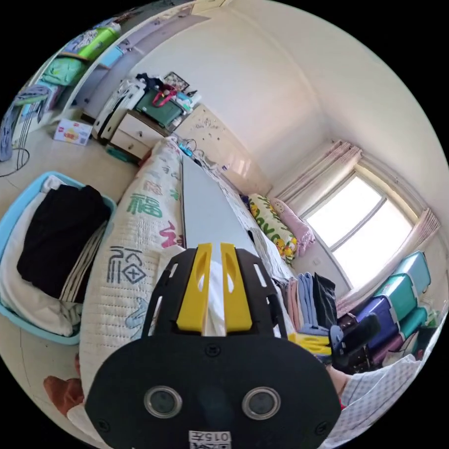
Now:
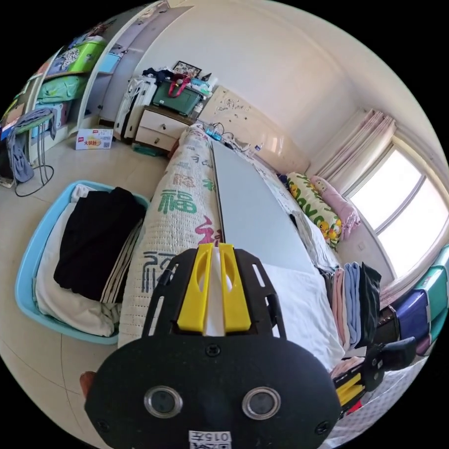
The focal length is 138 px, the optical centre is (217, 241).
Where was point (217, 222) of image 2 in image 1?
[180, 229]
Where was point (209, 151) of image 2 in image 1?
[179, 165]
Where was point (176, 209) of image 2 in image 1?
[143, 212]
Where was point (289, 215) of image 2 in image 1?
[247, 231]
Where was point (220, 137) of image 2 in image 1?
[191, 153]
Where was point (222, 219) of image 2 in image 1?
[185, 226]
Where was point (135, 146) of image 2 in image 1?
[109, 148]
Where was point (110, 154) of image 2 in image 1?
[83, 151]
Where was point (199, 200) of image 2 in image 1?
[165, 207]
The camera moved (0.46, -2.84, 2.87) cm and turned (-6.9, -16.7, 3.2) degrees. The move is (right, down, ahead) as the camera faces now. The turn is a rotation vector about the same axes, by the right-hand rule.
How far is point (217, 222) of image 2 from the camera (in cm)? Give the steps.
Match in image 1: (180, 229)
Lens distortion: small
Corrected for the turn = (180, 229) rotated by (6.9, 16.7, -3.2) degrees = (220, 214)
Disparity in y = 214 − 222 = -8 px, too small to triangulate
Depth by eye ≈ 34.0 cm
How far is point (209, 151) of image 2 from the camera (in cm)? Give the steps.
Match in image 1: (179, 165)
Lens distortion: too large to triangulate
Depth by eye ≈ 75.6 cm
